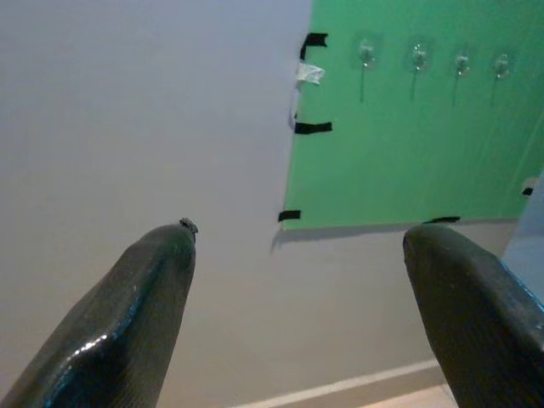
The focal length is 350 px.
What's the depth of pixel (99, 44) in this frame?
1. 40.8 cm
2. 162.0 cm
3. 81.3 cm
1

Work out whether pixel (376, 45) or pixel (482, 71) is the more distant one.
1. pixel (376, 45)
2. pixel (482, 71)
2

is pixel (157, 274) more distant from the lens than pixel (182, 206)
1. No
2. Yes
1

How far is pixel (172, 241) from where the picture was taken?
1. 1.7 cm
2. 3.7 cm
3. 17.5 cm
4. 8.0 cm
4

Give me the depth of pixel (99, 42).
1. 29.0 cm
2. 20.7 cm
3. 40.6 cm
3

